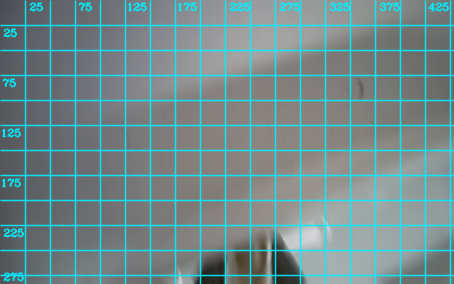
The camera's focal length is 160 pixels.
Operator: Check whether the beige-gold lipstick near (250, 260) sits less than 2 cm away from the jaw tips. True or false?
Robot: True.
